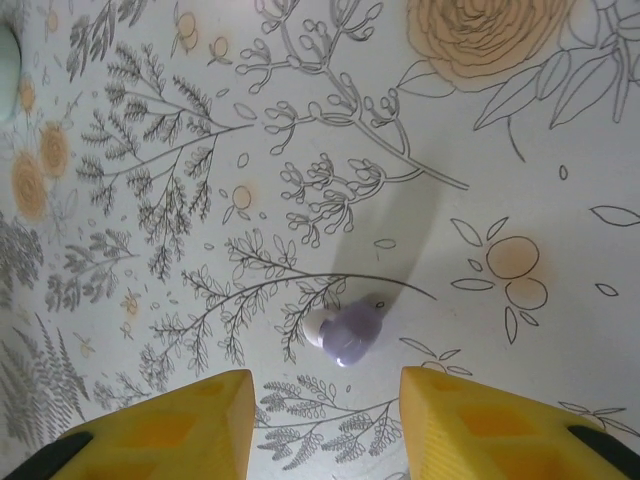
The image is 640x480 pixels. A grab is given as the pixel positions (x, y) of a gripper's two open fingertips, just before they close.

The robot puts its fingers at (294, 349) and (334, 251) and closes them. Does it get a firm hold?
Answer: No

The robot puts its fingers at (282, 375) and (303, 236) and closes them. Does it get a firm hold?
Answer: No

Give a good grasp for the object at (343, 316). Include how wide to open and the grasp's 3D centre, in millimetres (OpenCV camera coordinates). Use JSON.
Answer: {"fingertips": [[351, 241], [351, 409]], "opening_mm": 58, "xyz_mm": [9, 29, 127]}

